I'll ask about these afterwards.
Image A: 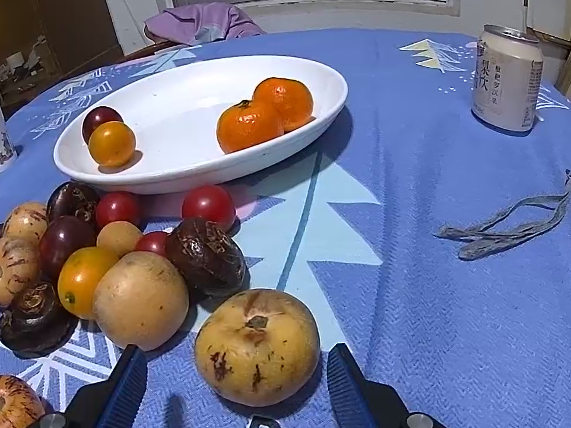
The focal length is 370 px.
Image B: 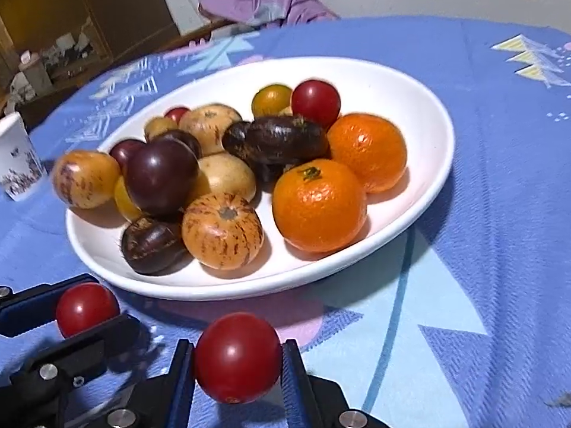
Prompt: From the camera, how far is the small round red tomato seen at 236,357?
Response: 108 mm or so.

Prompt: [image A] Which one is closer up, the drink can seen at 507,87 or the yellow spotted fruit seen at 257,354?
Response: The yellow spotted fruit is the nearer one.

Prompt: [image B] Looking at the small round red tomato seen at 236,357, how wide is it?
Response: About 28 mm.

